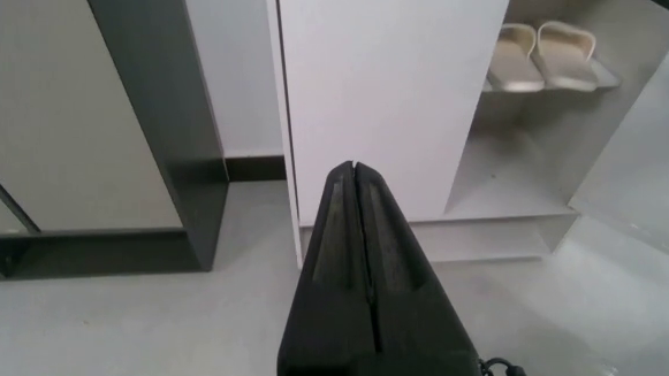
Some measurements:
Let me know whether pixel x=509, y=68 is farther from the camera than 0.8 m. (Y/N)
N

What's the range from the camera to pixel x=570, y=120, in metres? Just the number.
0.543

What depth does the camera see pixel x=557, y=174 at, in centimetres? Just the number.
57.1

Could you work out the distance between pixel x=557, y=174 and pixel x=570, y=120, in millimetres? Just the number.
81

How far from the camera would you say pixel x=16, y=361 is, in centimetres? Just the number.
50.0

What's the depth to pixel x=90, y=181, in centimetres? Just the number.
44.5

